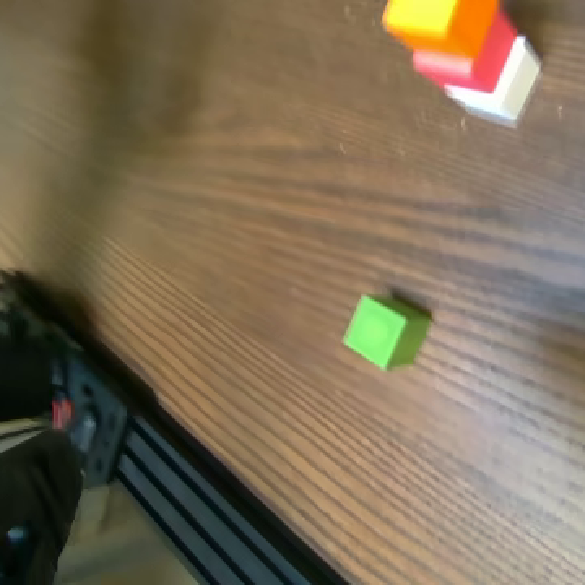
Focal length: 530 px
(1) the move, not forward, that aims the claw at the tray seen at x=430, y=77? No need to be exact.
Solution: I can't spot any tray.
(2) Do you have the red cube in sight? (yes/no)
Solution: yes
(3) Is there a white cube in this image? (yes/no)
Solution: yes
